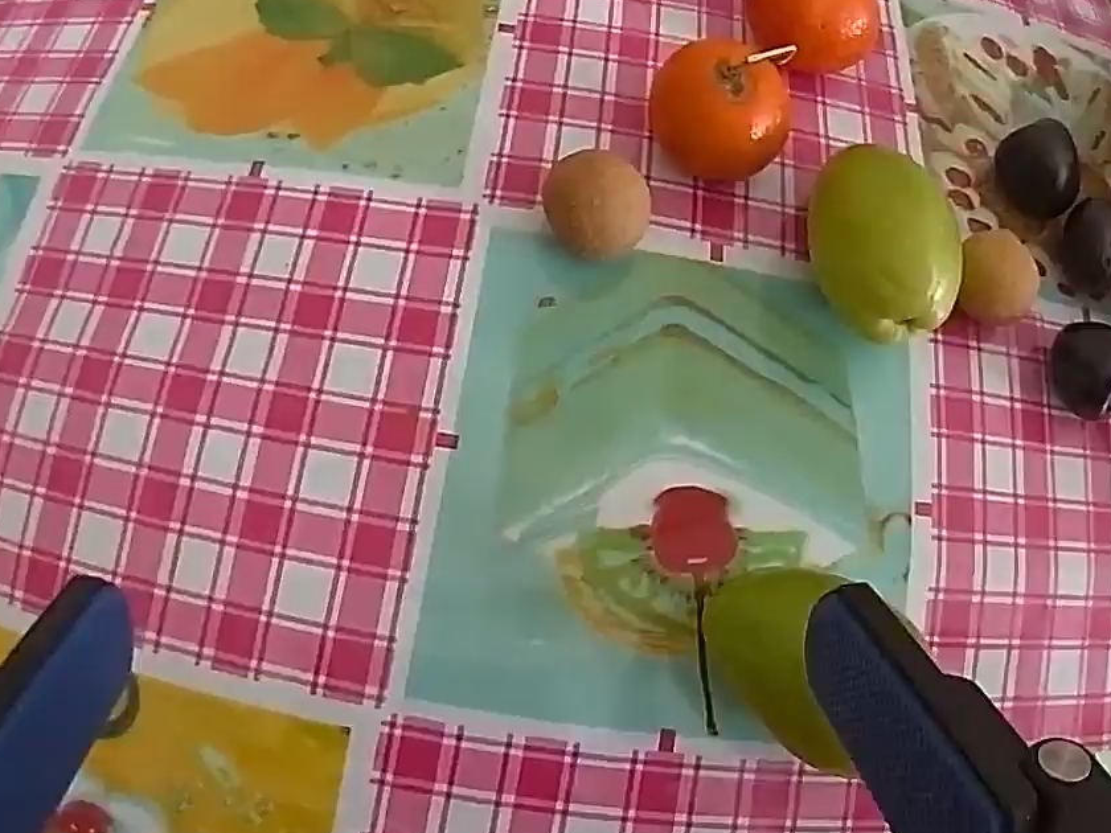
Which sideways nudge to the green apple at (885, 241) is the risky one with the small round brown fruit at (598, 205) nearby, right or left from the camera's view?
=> left
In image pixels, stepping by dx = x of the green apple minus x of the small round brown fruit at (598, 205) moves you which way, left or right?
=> right
